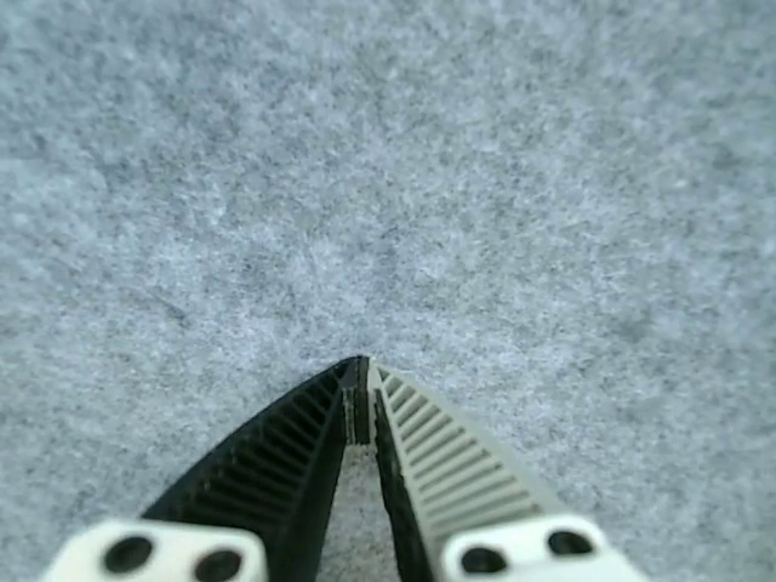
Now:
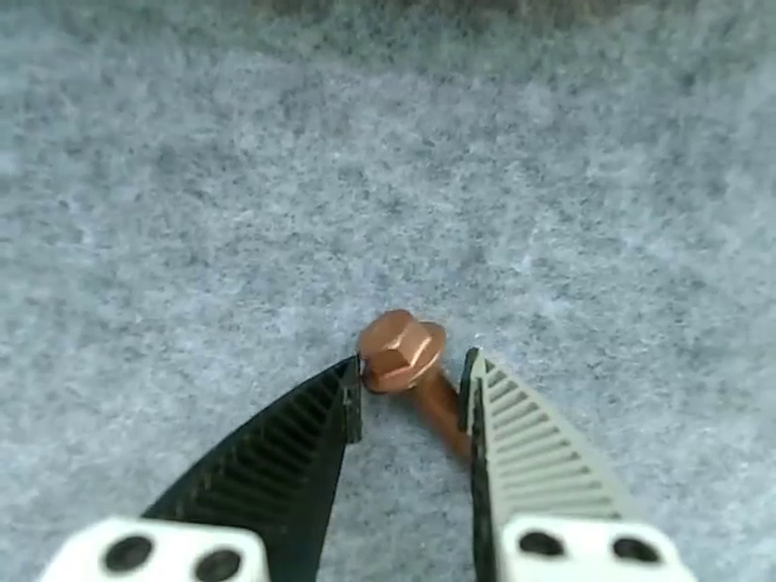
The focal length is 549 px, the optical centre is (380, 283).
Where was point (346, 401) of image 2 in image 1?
on the gripper
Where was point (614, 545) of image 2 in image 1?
on the gripper
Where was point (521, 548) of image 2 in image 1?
on the gripper
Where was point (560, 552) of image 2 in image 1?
on the gripper
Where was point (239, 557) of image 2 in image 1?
on the gripper
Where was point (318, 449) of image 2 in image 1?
on the gripper
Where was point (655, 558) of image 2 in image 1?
on the gripper
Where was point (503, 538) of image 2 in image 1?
on the gripper
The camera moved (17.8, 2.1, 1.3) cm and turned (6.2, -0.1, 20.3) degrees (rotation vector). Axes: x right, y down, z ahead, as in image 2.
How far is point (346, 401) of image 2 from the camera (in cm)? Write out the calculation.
Same point in image 1: it moves with the camera, so can't triangulate
Depth by eye ≈ 11.2 cm
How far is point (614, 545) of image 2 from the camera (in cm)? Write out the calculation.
Same point in image 1: it moves with the camera, so can't triangulate
Depth by eye ≈ 7.4 cm
